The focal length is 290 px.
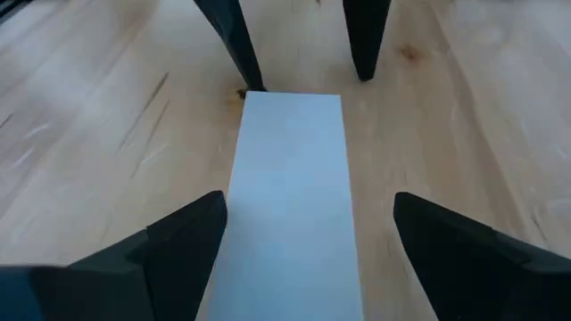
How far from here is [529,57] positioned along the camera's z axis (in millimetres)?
194

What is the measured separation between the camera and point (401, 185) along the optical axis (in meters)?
0.131

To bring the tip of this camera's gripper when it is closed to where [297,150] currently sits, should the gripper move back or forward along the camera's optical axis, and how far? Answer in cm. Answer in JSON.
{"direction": "forward", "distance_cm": 3.1}

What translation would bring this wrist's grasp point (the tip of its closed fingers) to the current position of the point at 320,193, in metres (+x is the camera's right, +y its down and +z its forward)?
(0.005, -0.004, 0.018)

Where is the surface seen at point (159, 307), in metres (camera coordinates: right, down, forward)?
(-0.027, 0.032, 0.063)

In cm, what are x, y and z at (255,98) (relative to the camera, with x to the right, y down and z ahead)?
(-1.6, -3.4, 16.1)

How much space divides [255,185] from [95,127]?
9.0 centimetres

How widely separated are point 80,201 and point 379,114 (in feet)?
0.486

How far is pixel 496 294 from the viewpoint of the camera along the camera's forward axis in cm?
6.3

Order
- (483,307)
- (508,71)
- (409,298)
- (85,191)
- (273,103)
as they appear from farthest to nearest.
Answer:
(508,71), (273,103), (85,191), (409,298), (483,307)

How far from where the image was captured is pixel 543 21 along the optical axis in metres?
0.221

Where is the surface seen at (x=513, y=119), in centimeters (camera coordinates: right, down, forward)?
(12.6, -2.3, 15.9)

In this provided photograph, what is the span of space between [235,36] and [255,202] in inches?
3.27

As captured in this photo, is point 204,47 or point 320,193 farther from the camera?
point 204,47

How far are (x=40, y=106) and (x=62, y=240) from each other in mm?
86

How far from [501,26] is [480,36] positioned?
26 millimetres

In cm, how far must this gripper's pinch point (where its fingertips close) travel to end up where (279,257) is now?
2.2

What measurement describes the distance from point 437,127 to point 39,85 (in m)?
0.221

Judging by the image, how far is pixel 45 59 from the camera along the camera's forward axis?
178mm

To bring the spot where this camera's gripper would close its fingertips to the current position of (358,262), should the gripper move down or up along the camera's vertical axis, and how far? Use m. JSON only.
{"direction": "down", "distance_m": 0.020}

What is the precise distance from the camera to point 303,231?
4.57 inches

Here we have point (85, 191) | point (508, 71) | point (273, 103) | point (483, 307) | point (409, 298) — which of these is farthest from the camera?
point (508, 71)

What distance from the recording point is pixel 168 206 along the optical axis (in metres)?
0.121

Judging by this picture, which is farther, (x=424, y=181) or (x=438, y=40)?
(x=438, y=40)

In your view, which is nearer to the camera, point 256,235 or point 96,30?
point 256,235

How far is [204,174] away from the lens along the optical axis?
132 millimetres

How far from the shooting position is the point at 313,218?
0.392 feet
